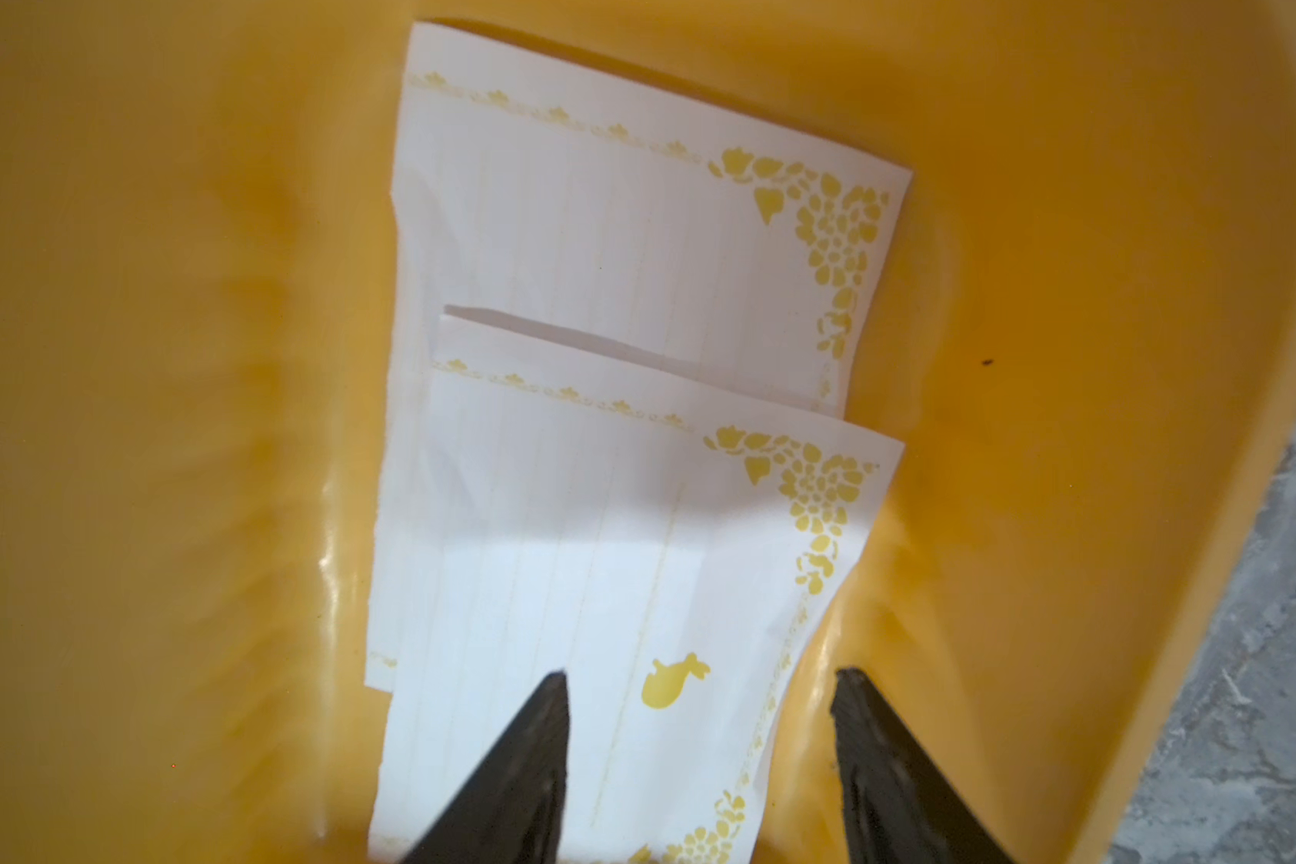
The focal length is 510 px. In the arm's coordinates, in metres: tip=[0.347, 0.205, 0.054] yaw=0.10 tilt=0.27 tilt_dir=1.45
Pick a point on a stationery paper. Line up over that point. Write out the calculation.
Stationery paper: pixel (648, 515)
Spot straight below the gripper: (704, 604)
Gap right in the picture ≈ -0.014 m
Gap up in the picture ≈ 0.022 m
Picture right, in the arm's axes = (cos(yaw), sin(yaw)) = (cos(0.10), sin(0.10)) = (0.995, 0.100)
Picture up, in the arm's axes = (-sin(yaw), cos(yaw)) = (-0.100, 0.995)
Move = gap right × picture right + gap up × picture up = -0.014 × (0.995, 0.100) + 0.022 × (-0.100, 0.995) = (-0.016, 0.020) m
New position = tip + move = (0.347, 0.205) + (-0.016, 0.020) = (0.331, 0.225) m
Length of the move = √((-0.016)² + 0.020²) = 0.026 m
Lined up before moving (within 0.02 m)? 0.026 ≥ 0.02, so no
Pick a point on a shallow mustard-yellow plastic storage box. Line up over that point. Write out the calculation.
Shallow mustard-yellow plastic storage box: pixel (146, 765)
Spot straight below the gripper: (704, 604)
Gap right in the picture ≈ -0.106 m
Gap up in the picture ≈ -0.013 m
Picture right, in the arm's axes = (cos(yaw), sin(yaw)) = (cos(0.10), sin(0.10)) = (0.995, 0.100)
Picture up, in the arm's axes = (-sin(yaw), cos(yaw)) = (-0.100, 0.995)
Move = gap right × picture right + gap up × picture up = -0.106 × (0.995, 0.100) + (-0.013) × (-0.100, 0.995) = (-0.104, -0.024) m
New position = tip + move = (0.347, 0.205) + (-0.104, -0.024) = (0.243, 0.181) m
Length of the move = √((-0.104)² + (-0.024)²) = 0.107 m
Lined up before moving (within 0.02 m)? 0.107 ≥ 0.02, so no
